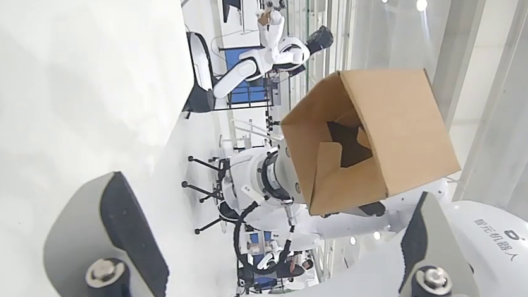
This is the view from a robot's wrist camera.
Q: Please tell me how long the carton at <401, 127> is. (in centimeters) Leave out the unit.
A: 11.1
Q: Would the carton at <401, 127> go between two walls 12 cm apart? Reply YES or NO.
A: YES
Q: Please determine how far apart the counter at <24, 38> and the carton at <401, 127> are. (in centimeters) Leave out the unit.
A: 24.3
